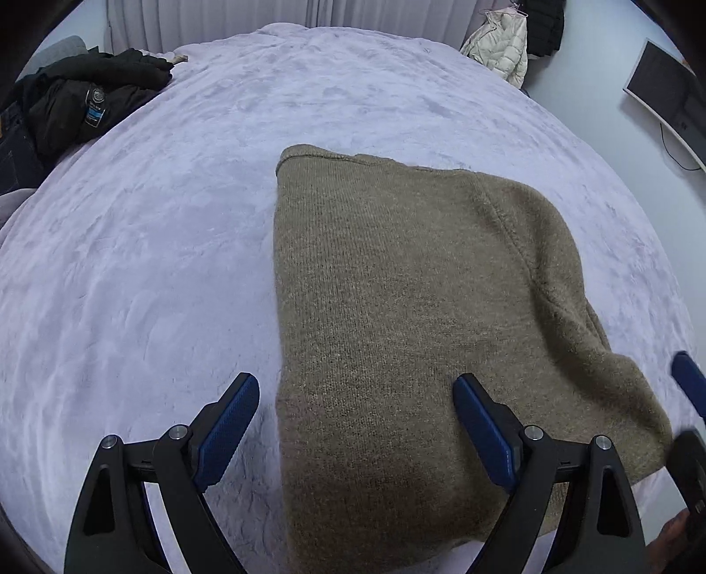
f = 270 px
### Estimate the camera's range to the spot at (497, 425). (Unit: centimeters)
7.4 cm

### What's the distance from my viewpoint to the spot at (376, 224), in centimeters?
15.3 cm

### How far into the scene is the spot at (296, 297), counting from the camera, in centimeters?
12.9 cm

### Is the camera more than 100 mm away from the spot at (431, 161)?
Yes

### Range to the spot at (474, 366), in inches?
4.7 in

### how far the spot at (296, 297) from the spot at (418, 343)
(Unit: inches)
2.4 in

